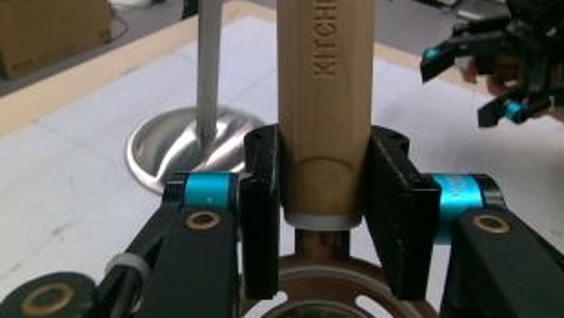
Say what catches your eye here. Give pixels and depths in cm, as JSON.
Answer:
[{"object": "handle", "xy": [326, 59], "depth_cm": 8.4}]

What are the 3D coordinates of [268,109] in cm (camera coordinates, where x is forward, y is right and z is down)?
(45.4, -1.6, -5.7)

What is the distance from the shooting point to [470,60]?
1.289 ft

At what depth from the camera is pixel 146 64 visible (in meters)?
0.497

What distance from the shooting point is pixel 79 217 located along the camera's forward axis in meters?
0.304

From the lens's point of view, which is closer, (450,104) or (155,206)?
(155,206)

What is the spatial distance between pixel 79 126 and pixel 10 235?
0.134 m

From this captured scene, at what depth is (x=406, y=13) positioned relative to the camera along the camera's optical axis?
2801 mm

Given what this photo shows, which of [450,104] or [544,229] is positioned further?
[450,104]

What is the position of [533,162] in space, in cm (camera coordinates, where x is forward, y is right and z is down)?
(44.8, 28.8, 0.4)

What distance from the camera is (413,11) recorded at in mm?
2879

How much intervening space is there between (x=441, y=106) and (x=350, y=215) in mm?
472

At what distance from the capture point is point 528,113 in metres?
0.321

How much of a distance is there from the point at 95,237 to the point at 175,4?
231.6 centimetres

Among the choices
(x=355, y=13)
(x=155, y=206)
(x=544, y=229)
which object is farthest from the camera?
(x=544, y=229)

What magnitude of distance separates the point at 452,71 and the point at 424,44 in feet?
6.446

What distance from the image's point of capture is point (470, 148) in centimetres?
45.3

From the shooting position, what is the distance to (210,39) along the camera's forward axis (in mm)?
311
